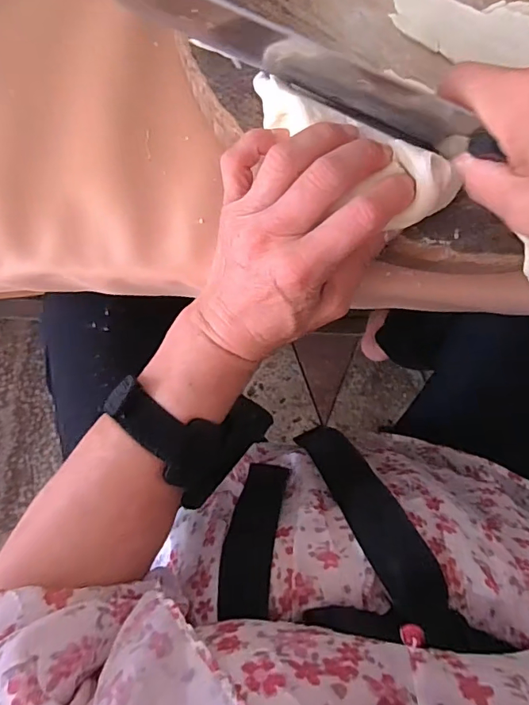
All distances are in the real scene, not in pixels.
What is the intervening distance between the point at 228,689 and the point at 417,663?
0.07 m

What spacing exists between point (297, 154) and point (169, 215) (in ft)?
0.34

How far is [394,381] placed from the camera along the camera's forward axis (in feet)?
3.32

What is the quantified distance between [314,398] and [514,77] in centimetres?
86.6

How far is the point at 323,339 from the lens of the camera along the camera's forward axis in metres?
0.99

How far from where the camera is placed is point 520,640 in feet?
0.88

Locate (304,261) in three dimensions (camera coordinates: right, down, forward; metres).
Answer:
(0.018, -0.043, 0.207)

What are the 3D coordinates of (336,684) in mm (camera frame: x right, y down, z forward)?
(27, 120, 195)

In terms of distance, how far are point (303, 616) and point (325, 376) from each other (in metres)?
0.74

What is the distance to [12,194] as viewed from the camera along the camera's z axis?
271 mm

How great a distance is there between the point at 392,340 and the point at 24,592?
548 millimetres

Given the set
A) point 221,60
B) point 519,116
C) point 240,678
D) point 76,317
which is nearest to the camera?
point 519,116

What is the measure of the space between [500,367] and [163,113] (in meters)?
0.36

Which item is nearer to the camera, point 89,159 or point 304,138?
point 304,138

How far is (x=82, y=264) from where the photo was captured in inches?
11.02

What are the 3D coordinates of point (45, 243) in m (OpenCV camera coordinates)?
(-0.131, -0.068, 0.276)

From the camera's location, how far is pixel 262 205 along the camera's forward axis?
217 millimetres

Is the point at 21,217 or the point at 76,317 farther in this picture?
the point at 76,317

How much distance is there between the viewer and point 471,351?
46.2 centimetres

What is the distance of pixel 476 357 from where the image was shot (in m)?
0.46

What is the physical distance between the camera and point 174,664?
0.20 m

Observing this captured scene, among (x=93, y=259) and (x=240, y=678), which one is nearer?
(x=240, y=678)

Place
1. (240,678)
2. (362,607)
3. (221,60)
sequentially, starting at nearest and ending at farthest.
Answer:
(240,678)
(221,60)
(362,607)
